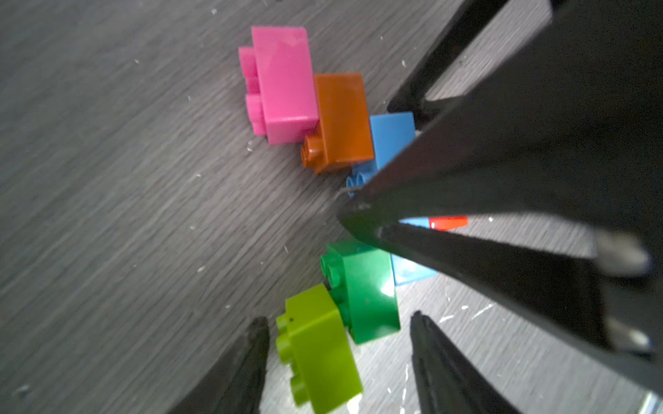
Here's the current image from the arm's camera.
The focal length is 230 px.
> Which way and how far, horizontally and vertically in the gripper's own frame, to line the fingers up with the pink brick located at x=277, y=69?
Left by 0.8 in; up by 3.5 in
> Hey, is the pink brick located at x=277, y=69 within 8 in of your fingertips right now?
Yes
